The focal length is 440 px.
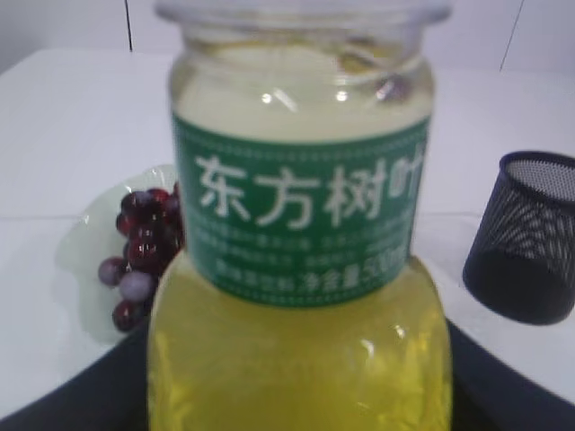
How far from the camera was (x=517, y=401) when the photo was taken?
0.069 m

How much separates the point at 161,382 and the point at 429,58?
3.290ft

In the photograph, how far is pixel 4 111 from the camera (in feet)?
1.896

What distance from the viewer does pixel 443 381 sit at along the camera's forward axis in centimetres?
7.7

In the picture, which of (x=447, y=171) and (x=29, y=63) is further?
(x=29, y=63)

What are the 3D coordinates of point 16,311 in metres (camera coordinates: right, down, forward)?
(-0.178, 0.072, 0.293)

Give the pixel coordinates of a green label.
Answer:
(301,206)

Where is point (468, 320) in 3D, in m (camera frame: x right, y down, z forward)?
(0.129, 0.085, 0.318)

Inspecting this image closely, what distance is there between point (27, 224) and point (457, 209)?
400 mm

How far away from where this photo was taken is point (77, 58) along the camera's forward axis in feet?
2.652

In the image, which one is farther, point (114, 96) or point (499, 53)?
point (499, 53)

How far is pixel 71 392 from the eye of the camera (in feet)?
0.234

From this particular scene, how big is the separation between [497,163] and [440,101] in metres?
0.243

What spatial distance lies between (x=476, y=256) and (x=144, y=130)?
417mm

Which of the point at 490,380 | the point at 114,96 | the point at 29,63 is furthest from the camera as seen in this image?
the point at 29,63

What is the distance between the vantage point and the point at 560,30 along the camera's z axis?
0.972m

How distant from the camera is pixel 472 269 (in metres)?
0.341

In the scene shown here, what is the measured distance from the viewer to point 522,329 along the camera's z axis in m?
0.315
